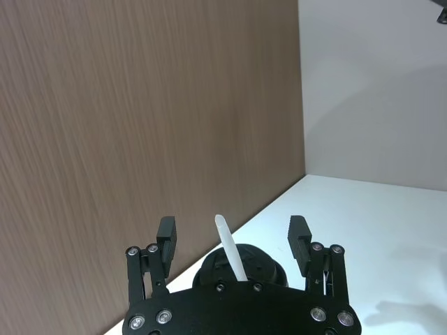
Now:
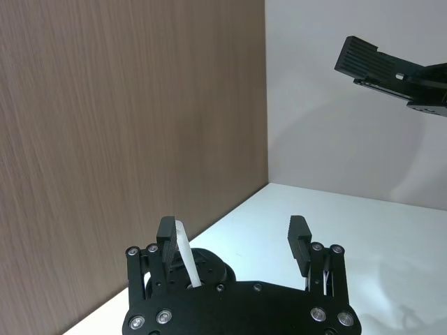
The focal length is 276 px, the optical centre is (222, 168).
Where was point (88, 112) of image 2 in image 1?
[126, 108]
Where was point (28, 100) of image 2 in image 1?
[70, 99]
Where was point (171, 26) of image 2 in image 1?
[202, 17]
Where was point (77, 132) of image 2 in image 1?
[116, 129]
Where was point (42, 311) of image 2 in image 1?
[91, 305]
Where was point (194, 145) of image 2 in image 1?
[229, 138]
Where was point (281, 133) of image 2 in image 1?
[317, 123]
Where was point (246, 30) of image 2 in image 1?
[278, 16]
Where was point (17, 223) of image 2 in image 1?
[65, 220]
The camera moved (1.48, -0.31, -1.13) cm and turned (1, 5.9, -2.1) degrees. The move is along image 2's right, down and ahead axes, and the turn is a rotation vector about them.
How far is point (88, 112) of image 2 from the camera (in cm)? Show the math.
Match in image 1: (126, 108)
Lens distortion: small
Corrected for the turn = (126, 108) rotated by (-1, -5.9, 2.1) degrees = (96, 106)
Disparity in x = 96 − 88 = 8 px, too small to triangulate
Depth by eye ≈ 33.3 cm
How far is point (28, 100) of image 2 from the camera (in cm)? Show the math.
Match in image 1: (70, 99)
Lens distortion: small
Corrected for the turn = (70, 99) rotated by (-1, -5.9, 2.1) degrees = (34, 93)
Disparity in y = 93 − 100 = -7 px, too small to triangulate
Depth by eye ≈ 27.9 cm
